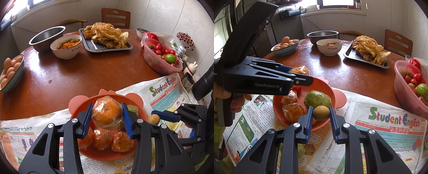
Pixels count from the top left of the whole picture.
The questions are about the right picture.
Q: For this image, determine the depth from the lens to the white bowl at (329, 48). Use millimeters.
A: 305 mm
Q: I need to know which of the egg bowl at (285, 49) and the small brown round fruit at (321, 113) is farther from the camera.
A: the egg bowl
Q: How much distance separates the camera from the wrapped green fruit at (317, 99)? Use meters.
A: 0.156 m
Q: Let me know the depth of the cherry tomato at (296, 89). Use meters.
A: 0.207 m
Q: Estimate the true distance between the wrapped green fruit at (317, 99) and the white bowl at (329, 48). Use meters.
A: 0.232 m
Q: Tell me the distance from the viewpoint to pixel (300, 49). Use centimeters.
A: 46.1 cm
